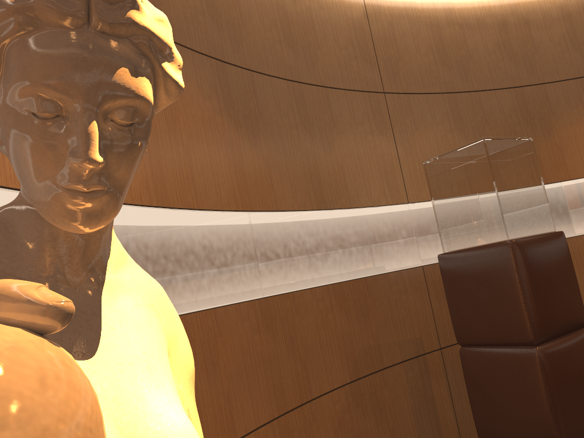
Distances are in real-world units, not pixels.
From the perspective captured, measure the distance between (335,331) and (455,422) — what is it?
3.52 feet

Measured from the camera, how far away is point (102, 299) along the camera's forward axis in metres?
0.52

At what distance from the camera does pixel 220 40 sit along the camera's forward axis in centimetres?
247

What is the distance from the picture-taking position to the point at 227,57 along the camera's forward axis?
2483 mm

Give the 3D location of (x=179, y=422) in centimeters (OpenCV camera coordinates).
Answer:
(-11, 20, 50)

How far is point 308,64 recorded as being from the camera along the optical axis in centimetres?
296

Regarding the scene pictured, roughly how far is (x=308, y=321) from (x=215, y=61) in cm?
133

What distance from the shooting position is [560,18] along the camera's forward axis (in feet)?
12.6

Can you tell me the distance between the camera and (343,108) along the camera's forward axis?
10.1ft

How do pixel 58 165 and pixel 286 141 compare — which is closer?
pixel 58 165

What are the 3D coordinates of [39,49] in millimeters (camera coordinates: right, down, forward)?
(-212, -142, 424)

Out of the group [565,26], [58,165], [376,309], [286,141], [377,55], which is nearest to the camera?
[58,165]

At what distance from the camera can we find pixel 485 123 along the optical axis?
361cm

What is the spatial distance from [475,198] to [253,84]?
4.10 ft

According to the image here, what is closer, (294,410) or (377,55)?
(294,410)

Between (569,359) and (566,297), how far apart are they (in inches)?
11.3

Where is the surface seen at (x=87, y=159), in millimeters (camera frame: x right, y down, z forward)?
(-173, -50, 428)

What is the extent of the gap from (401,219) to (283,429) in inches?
59.5

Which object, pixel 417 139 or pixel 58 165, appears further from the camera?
pixel 417 139

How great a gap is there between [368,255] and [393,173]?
600mm

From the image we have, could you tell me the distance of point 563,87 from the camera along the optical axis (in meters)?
3.77

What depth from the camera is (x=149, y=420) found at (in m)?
0.47

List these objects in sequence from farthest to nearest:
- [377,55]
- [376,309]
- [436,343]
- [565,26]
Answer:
[565,26], [377,55], [436,343], [376,309]
